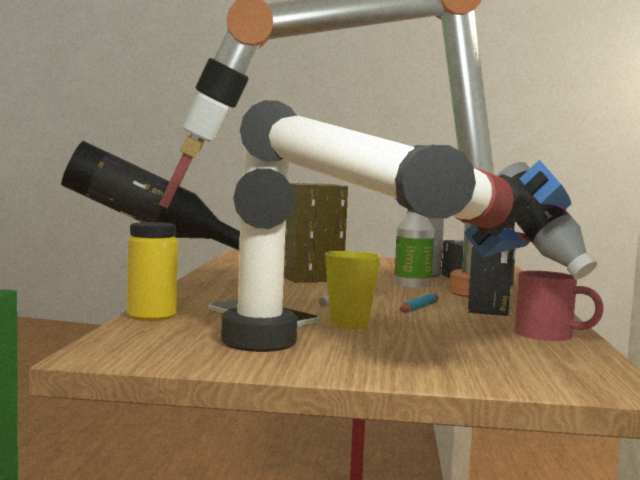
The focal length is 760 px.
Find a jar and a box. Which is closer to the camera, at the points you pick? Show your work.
Jar: at (152, 271), depth ≈ 94.4 cm
Box: at (314, 230), depth ≈ 128.2 cm
Depths: 94.4 < 128.2
Closer to the camera: jar
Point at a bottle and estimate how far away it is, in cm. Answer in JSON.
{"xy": [142, 195], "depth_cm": 113.5}
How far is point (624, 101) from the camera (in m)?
3.968
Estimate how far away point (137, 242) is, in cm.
94.2
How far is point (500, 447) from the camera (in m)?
3.051
